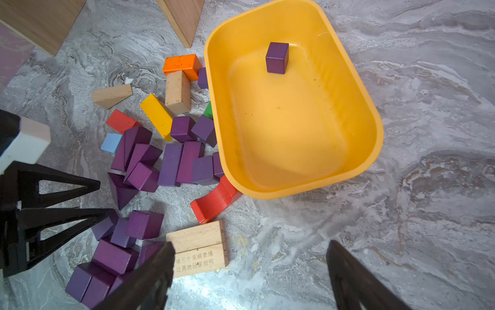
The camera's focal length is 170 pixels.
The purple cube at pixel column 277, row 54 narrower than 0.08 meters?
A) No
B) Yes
B

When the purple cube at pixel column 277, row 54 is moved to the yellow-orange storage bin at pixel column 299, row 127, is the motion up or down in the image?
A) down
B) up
A

